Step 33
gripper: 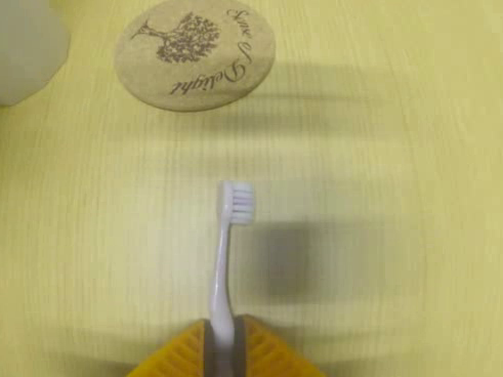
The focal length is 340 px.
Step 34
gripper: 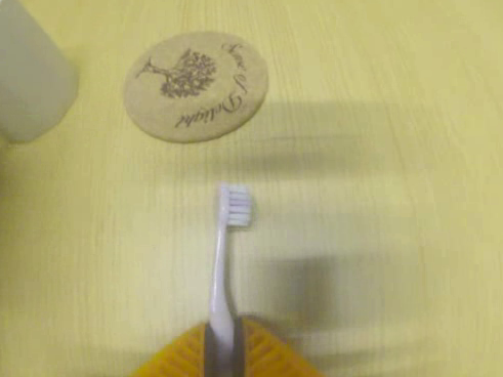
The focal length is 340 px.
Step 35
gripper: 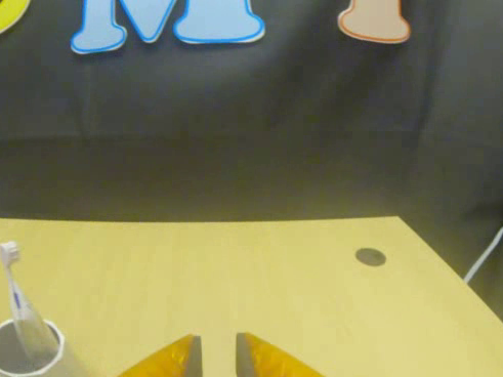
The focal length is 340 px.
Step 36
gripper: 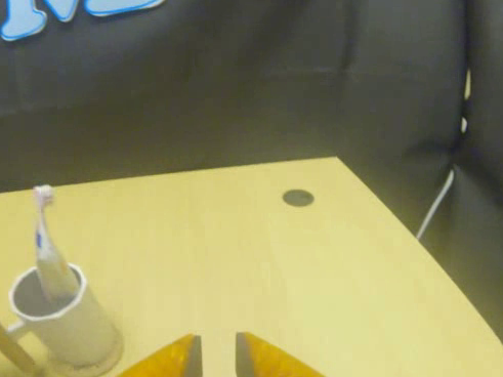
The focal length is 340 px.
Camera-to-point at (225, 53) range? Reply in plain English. 53.4 cm, roughly.
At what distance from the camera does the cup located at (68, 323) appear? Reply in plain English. It's 20.4 cm away.
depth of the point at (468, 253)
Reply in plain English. It's 57.0 cm away.
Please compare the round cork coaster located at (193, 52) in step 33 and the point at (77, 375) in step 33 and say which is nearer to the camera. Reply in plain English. the point at (77, 375) in step 33
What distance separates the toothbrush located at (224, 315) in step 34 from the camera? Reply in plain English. It's about 13.8 cm away.
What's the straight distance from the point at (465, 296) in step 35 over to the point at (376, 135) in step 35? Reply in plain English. I'd say 34.4 cm.
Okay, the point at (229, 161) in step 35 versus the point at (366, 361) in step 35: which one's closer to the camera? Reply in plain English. I'd say the point at (366, 361) in step 35.
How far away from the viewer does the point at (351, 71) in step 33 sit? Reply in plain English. It's about 17.0 cm away.
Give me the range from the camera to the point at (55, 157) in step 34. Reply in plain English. 17.5 cm or so.
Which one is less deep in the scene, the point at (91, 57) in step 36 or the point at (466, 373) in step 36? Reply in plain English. The point at (466, 373) in step 36 is in front.
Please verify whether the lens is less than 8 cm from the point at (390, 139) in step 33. no
